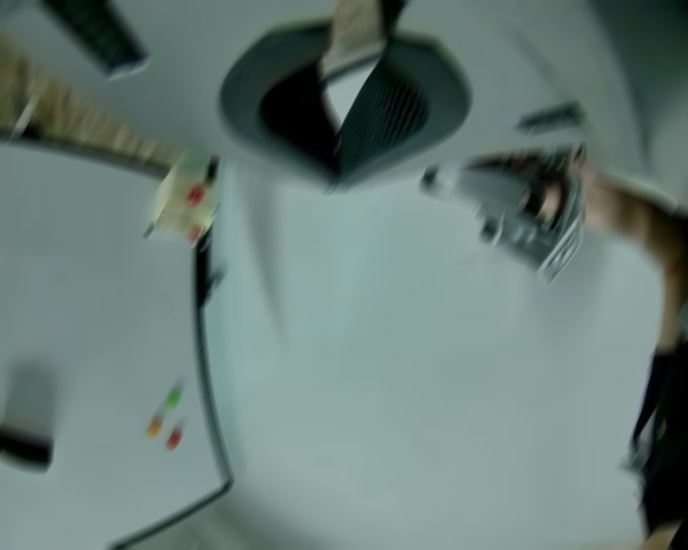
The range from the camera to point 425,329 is 600 mm.
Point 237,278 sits 1050 mm from the camera.
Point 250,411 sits 948 mm from the camera.
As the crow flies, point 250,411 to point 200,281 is 918 mm.
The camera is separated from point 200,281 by 445 mm.
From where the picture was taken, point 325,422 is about 728 mm away.
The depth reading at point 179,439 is 310 mm.
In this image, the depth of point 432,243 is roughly 613 mm.
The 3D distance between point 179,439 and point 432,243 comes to 865 mm.
